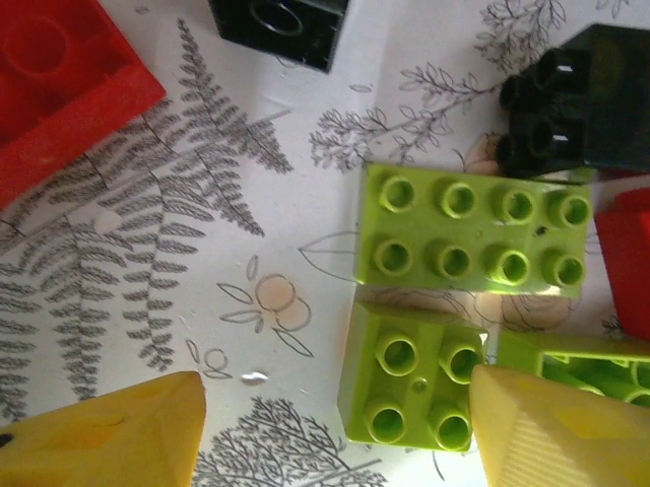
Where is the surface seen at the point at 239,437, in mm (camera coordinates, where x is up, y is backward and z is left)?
(-54, -110, 25)

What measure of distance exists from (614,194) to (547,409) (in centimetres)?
8.3

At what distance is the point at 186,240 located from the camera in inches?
4.22

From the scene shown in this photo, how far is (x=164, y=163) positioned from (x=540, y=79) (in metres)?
0.098

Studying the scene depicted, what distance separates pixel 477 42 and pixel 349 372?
0.330ft

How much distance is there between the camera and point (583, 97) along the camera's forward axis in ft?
0.285

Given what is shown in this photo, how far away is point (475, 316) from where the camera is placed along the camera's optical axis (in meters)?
0.116

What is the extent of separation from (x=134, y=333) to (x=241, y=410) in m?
0.036

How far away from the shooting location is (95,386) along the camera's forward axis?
0.106 meters

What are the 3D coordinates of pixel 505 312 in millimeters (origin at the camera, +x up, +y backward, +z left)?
(-21, -117, -53)

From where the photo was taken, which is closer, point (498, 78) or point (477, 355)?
point (477, 355)

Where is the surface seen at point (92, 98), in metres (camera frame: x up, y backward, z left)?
(0.031, -0.083, 0.050)

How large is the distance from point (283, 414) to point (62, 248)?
7.5cm

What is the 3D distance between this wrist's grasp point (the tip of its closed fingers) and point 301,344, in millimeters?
21

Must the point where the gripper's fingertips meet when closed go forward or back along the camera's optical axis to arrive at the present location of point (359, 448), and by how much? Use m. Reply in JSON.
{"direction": "forward", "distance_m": 0.020}

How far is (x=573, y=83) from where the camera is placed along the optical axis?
8.9 cm

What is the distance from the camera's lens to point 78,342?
4.14 inches

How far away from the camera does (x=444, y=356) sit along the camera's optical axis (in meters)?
0.094

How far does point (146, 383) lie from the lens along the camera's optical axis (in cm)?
8.5

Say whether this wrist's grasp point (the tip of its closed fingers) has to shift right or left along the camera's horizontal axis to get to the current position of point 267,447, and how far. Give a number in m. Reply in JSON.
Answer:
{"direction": "left", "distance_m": 0.019}

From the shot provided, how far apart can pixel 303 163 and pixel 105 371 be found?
0.256 feet

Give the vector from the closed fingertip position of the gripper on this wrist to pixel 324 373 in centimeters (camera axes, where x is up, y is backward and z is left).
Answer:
(-0.3, -1.9, 0.3)

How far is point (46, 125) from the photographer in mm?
80
